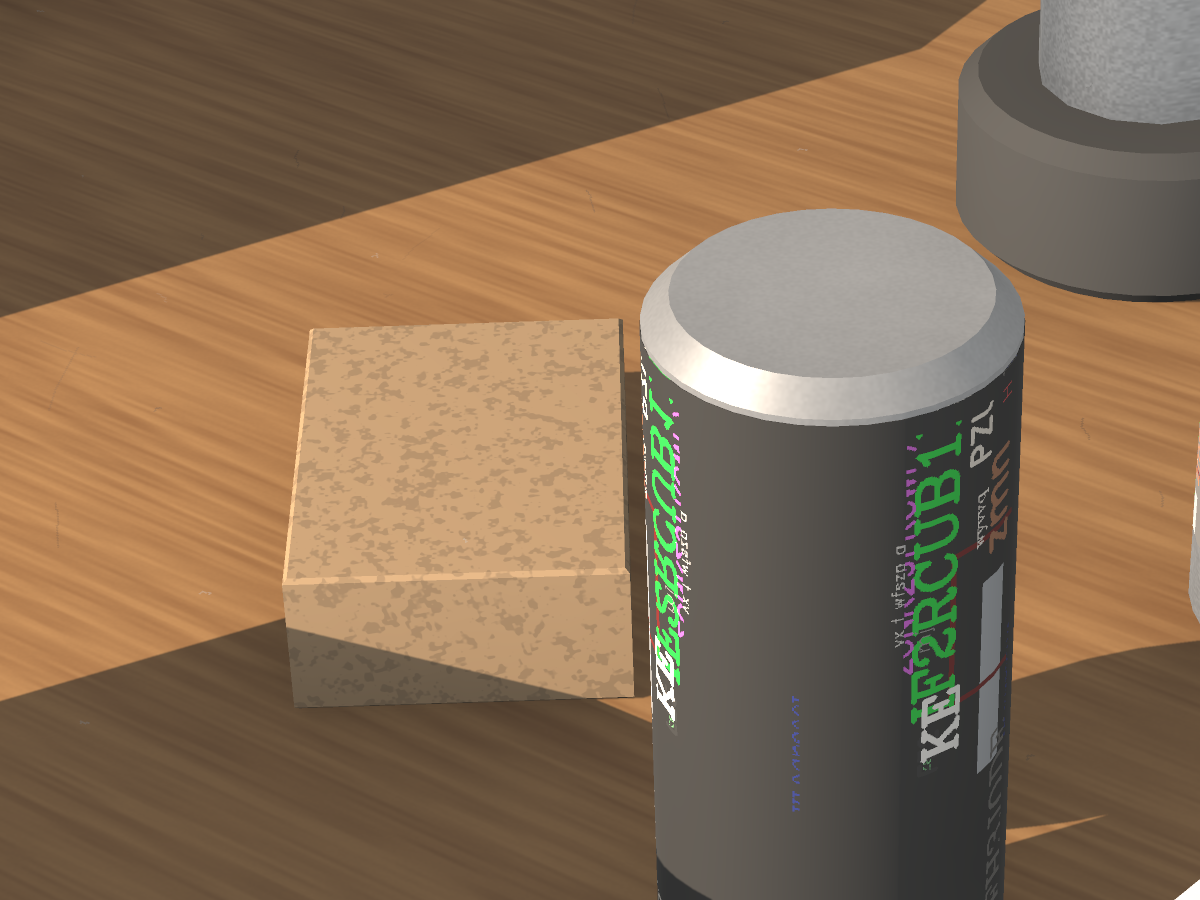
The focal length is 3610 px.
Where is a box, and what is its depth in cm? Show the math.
Location: (461, 516)
Edge pixels: (289, 518), (628, 507)
Span in the image = √((628 − 289)² + (518 − 507)²) = 339 px
Actual span ≈ 6.0 cm
Distance = focal length × actual span / span in the image = 3610 × 6.0 / 339 = 63.9 cm
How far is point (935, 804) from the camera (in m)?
0.516
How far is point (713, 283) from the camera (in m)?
0.498
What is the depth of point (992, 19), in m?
0.854
